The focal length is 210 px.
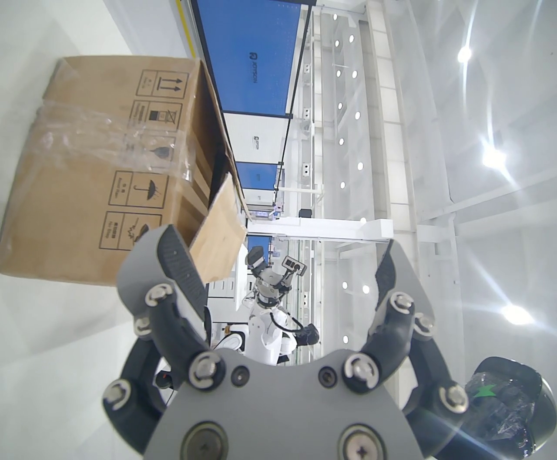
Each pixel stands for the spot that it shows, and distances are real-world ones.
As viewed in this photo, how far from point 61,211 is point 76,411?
0.292 metres

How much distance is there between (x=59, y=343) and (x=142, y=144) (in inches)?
10.47

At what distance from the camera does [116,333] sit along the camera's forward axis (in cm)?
34.3

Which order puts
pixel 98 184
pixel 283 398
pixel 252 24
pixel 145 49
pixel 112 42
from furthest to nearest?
pixel 252 24 → pixel 145 49 → pixel 112 42 → pixel 98 184 → pixel 283 398

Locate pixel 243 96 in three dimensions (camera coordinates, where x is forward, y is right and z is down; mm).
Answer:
(2709, -534, -1762)

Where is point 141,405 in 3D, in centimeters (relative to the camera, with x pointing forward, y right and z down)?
(6.3, -4.7, 5.7)

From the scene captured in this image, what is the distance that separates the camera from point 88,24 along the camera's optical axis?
22.9 centimetres

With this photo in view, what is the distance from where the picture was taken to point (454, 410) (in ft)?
0.186

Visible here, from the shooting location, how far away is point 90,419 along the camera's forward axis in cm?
27.6

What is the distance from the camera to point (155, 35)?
138.3 cm

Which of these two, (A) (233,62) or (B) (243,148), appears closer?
(A) (233,62)

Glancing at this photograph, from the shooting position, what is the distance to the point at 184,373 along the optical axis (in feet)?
0.206

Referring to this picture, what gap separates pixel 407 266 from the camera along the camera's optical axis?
0.301ft

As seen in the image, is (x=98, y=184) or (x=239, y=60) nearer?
(x=98, y=184)

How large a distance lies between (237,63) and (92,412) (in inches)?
114.31

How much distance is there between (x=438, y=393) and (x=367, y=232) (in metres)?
7.121

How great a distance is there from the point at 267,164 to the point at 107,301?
4.316m

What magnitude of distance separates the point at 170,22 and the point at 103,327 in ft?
7.540

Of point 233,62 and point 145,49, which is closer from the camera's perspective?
point 145,49

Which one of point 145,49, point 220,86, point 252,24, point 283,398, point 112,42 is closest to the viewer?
point 283,398

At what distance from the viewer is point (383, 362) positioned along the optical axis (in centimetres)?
6.2

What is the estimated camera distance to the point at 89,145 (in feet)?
0.598

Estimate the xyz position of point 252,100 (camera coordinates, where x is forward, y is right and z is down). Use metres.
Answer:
(2.758, -0.425, -1.738)
